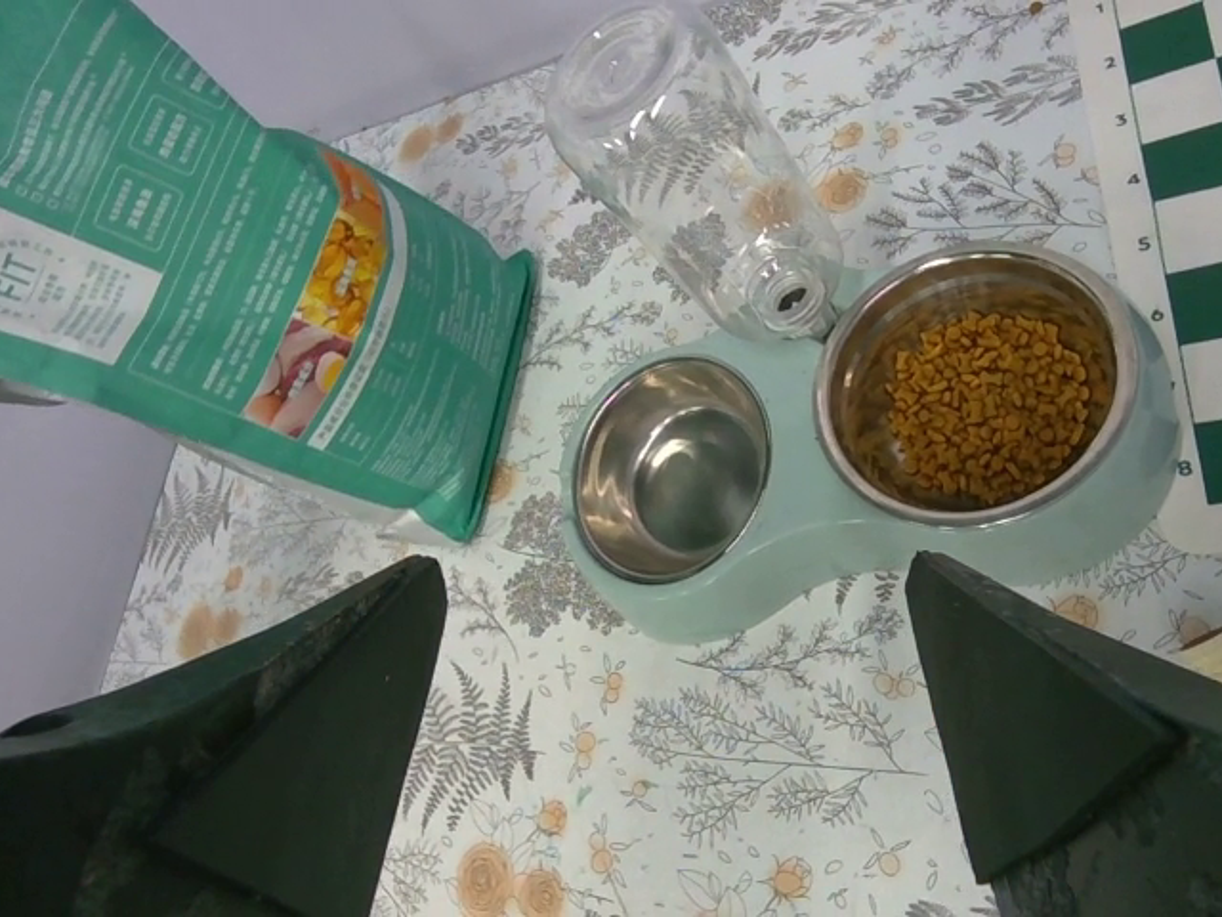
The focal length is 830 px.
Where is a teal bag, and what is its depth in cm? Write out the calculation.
Location: (209, 281)
Endpoints: (118, 411), (229, 100)
Apparent size = √((229 − 118)² + (411 − 100)²) = 330 px
Real size ≈ 16.1 cm
Depth = focal length × real size / apparent size = 830 × 16.1 / 330 = 40.5 cm
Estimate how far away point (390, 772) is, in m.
0.122
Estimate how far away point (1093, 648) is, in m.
0.097
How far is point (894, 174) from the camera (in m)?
0.468
